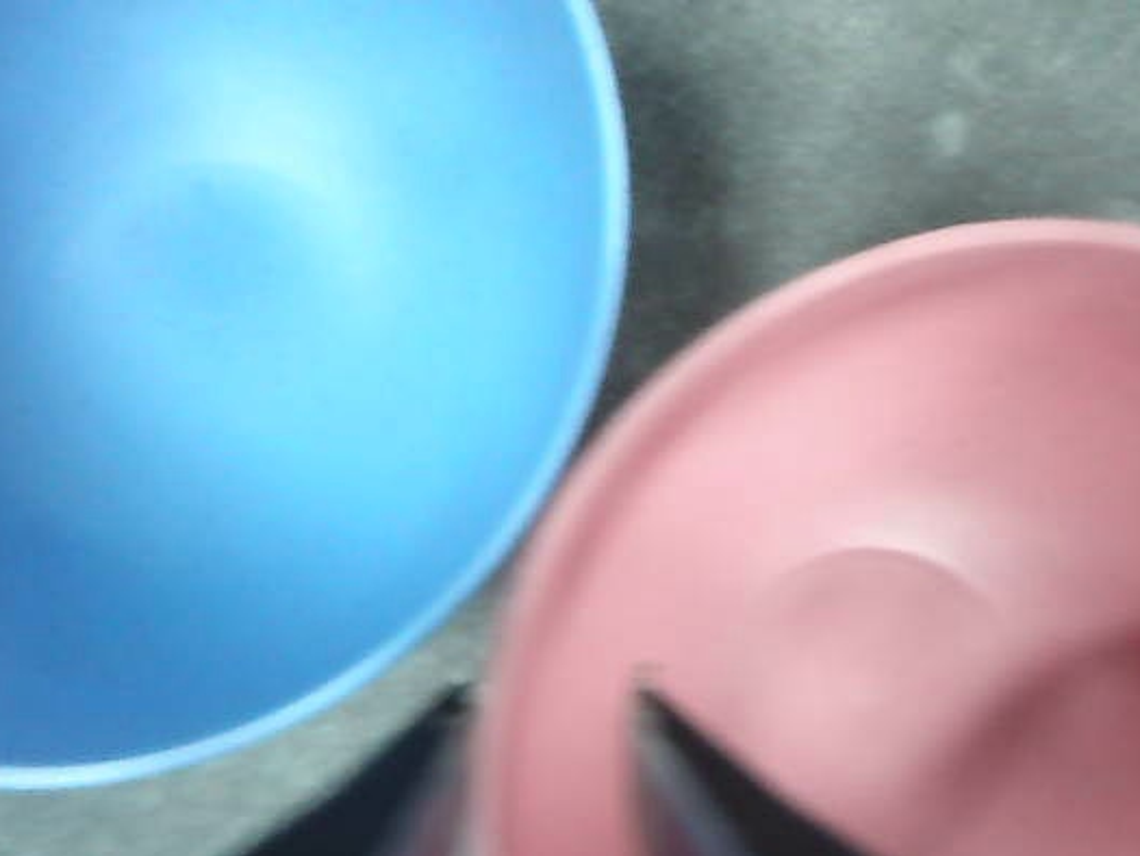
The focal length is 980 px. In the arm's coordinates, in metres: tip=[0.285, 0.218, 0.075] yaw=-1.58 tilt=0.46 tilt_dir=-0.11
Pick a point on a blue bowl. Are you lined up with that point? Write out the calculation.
Blue bowl: pixel (235, 292)
Where the gripper would land: (548, 699)
Gap right in the picture ≈ -0.060 m
Gap up in the picture ≈ 0.073 m
Picture right, in the arm's axes = (cos(yaw), sin(yaw)) = (cos(-1.58), sin(-1.58)) = (-0.009, -1.000)
Picture up, in the arm's axes = (-sin(yaw), cos(yaw)) = (1.000, -0.009)
Move = gap right · picture right + gap up · picture up = -0.060 · (-0.009, -1.000) + 0.073 · (1.000, -0.009) = (0.074, 0.059) m
Target = tip + move = (0.285, 0.218) + (0.074, 0.059) = (0.359, 0.277) m
Length of the move = √(0.074² + 0.059²) = 0.095 m
Lined up (within 0.02 m)? 0.095 ≥ 0.02, so no
